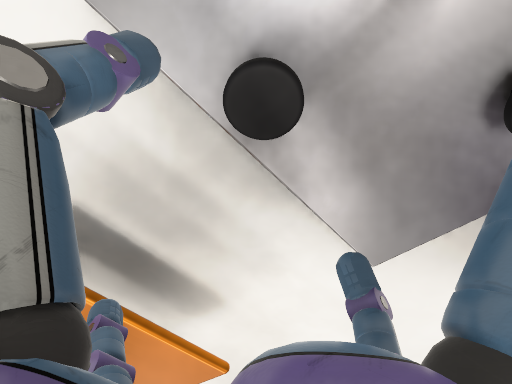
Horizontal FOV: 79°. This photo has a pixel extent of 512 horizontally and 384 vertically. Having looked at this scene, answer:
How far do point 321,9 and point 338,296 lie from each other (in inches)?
12.79

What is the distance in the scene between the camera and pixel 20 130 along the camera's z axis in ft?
0.208

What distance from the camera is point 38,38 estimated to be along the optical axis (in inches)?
9.22

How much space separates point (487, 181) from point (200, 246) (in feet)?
0.948

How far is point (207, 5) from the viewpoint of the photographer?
0.676 feet

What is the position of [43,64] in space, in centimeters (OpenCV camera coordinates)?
(-5.3, -3.2, 7.9)

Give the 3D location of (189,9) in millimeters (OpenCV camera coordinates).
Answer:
(-44, -122, 208)

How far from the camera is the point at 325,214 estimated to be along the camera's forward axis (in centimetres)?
30.7

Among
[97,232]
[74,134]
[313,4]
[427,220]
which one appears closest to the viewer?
[313,4]

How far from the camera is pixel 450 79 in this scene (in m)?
0.223

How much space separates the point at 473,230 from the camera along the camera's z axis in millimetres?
316

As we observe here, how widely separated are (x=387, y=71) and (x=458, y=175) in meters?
0.118

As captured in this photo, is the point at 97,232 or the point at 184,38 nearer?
the point at 184,38

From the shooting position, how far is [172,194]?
316 mm

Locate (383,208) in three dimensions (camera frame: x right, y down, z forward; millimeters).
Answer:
(121, 16, 297)

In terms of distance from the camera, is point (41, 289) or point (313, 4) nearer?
point (41, 289)

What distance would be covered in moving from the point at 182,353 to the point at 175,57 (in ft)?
0.865

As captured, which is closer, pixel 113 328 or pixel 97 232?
pixel 113 328

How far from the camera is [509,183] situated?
64 mm

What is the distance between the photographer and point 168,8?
0.685ft

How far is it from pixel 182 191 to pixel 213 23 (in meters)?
0.159

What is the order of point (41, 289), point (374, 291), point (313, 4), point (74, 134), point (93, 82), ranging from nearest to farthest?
point (41, 289), point (93, 82), point (374, 291), point (313, 4), point (74, 134)

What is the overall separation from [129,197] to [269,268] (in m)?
0.178
